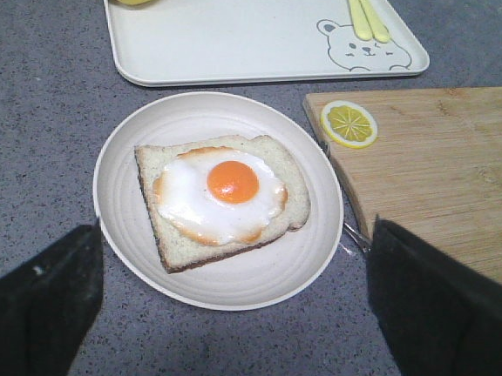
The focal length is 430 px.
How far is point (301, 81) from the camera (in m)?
0.474
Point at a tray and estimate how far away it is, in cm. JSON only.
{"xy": [240, 21], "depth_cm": 51.4}
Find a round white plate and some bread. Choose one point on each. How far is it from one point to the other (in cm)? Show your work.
Round white plate: pixel (255, 278), depth: about 32.3 cm
Bread: pixel (182, 252), depth: about 30.7 cm
Gap across the image: about 5.8 cm
Depth gap = 32.3 - 30.7 = 1.6 cm
Straight-line distance = sqrt(gap across the image^2 + depth gap^2) = sqrt(5.8^2 + 1.6^2) = 6.0 cm
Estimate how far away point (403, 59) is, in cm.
53.7
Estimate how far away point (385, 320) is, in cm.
9.7
